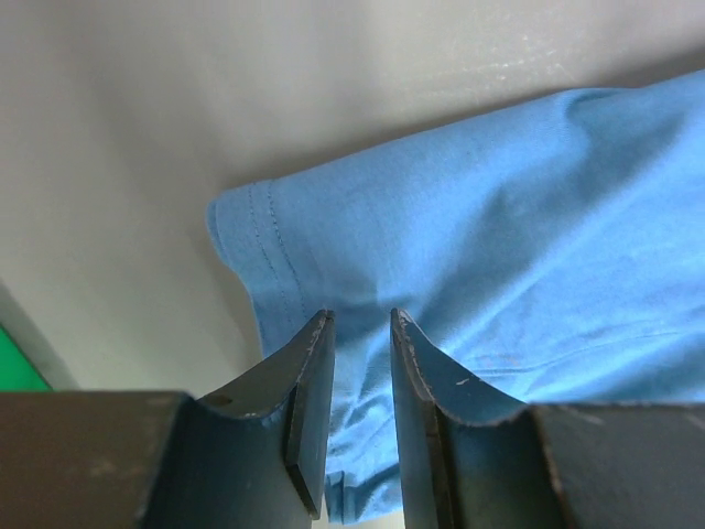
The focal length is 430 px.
<question>The spot at column 452, row 27 is how far from the camera in inches? Number only.</question>
<answer>5.7</answer>
<question>Which would the camera see as farther away: the spot at column 237, row 267 or the spot at column 281, row 481?</question>
<answer>spot at column 237, row 267</answer>
<question>Length of the straight line joining the spot at column 237, row 267 and the spot at column 452, row 27 in inches? Number only.</question>
<answer>4.3</answer>
<question>Of the spot at column 43, row 266 and the spot at column 236, row 366, which one is farther from the camera?</question>
<answer>spot at column 236, row 366</answer>
<question>Camera distance of the spot at column 448, row 161 in inches? Number only.</question>
<answer>5.7</answer>
<question>what is distance of the spot at column 149, row 121 to the camera
(in inches) Number only.</question>
<answer>5.7</answer>
